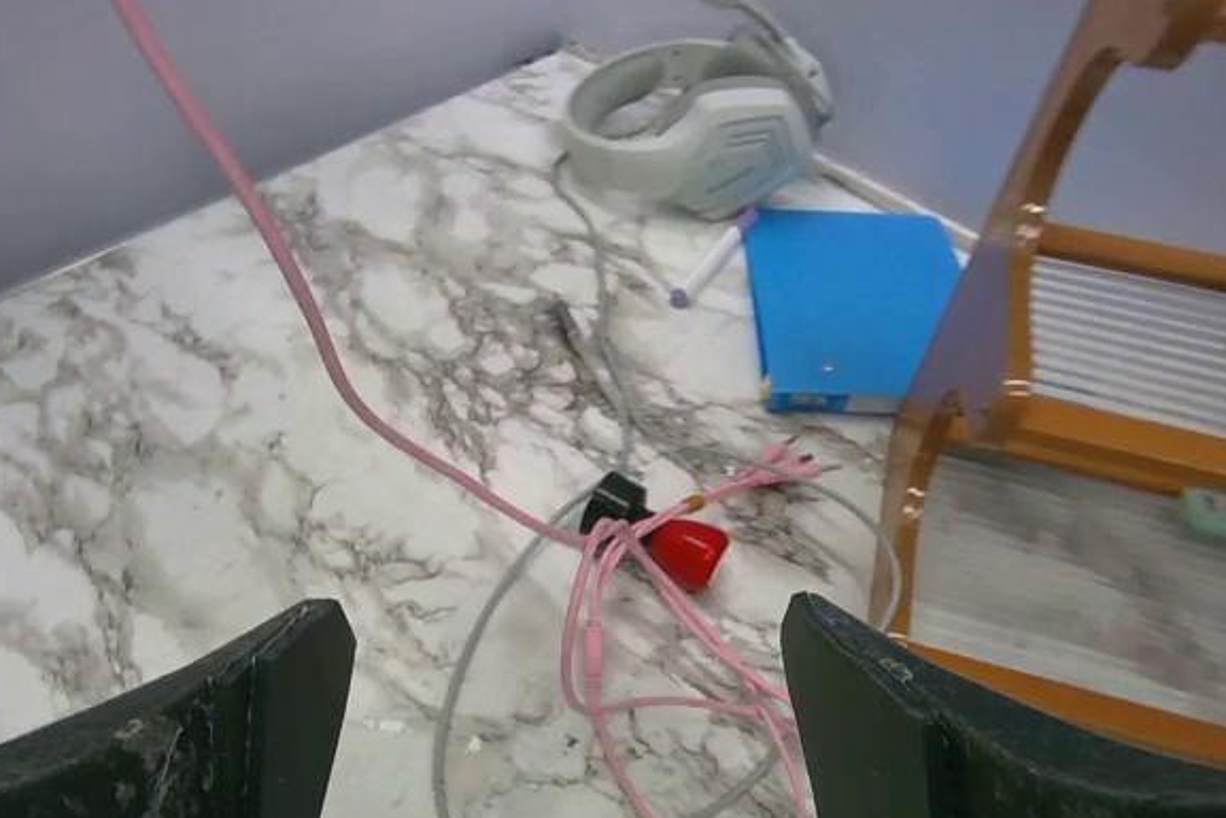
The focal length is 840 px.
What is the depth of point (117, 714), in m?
0.093
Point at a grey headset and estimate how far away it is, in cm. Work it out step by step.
Location: (742, 122)
Endpoints: (603, 187), (803, 50)
Span in pixels = sqrt((803 - 603)**2 + (187 - 50)**2) = 242 px
Actual span ~ 18.4 cm
Depth = focal length * actual span / span in pixels = 840 * 18.4 / 242 = 63.9 cm
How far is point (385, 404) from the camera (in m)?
0.534
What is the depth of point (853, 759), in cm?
10.8
